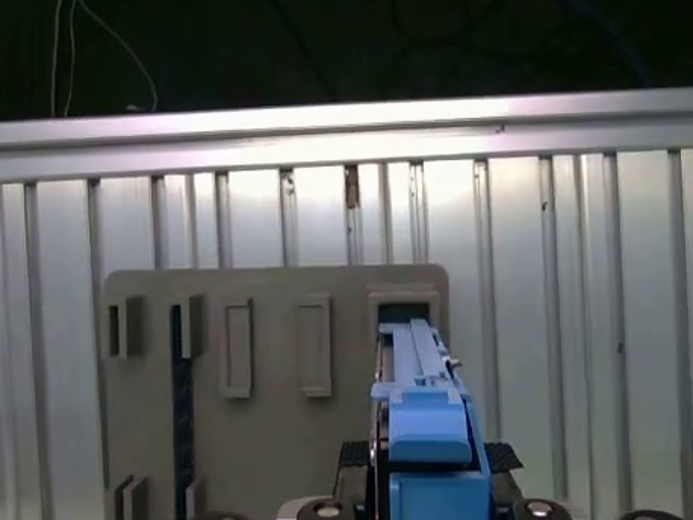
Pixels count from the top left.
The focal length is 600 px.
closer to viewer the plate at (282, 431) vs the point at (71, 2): the plate at (282, 431)
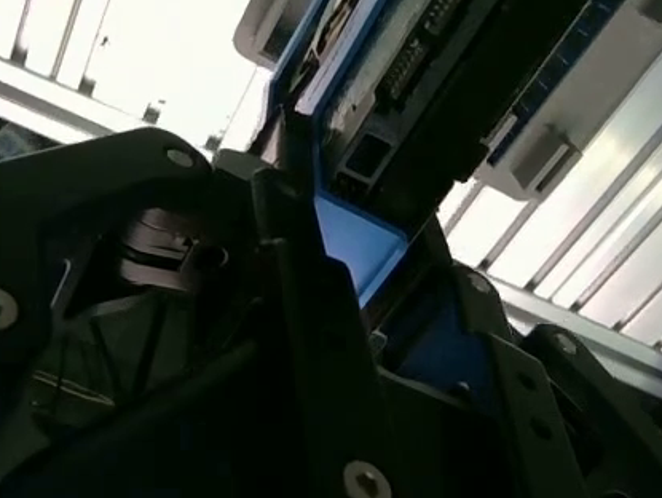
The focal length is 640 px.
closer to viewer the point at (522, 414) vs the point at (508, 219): the point at (522, 414)
